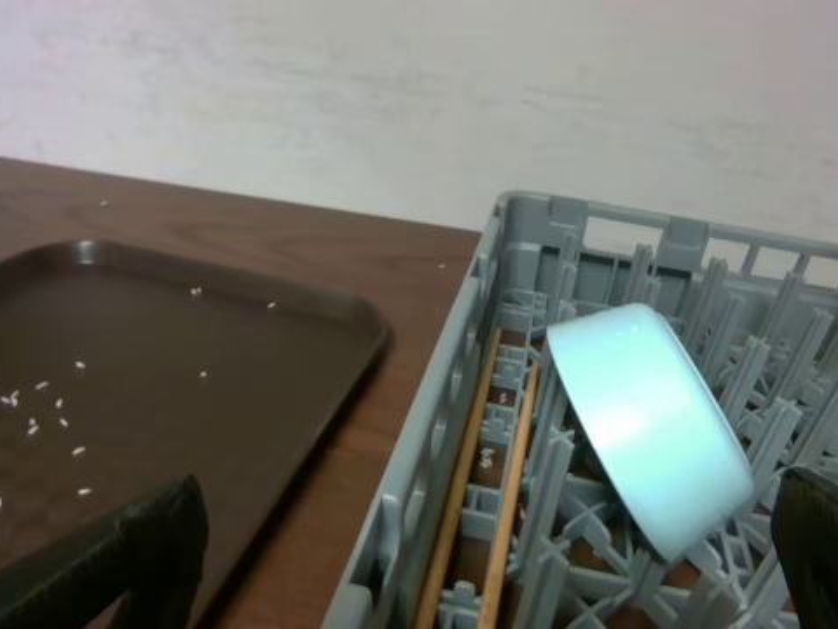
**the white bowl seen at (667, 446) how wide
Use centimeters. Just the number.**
5.1

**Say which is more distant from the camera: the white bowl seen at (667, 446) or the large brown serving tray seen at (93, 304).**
large brown serving tray

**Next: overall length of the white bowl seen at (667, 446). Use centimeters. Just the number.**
9.8

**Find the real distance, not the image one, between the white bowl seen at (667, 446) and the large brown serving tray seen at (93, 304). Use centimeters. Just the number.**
41.1

